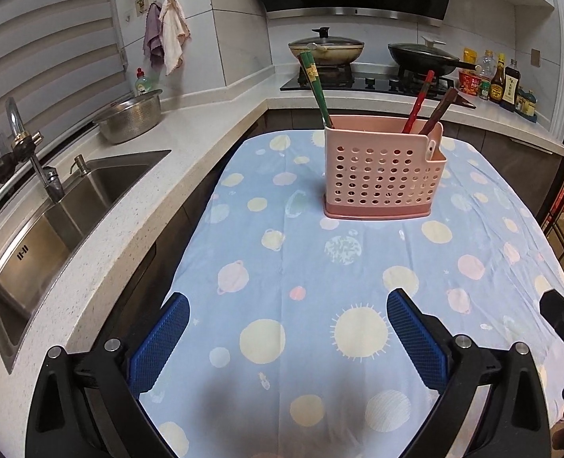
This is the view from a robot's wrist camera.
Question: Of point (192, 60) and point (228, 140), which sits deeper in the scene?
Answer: point (192, 60)

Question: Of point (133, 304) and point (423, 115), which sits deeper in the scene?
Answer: point (423, 115)

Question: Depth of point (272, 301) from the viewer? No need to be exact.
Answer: roughly 11 inches

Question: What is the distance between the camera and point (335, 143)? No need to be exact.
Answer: roughly 11 inches

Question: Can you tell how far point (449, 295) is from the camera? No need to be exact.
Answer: roughly 10 inches

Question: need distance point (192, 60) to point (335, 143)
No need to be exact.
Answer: roughly 29 inches

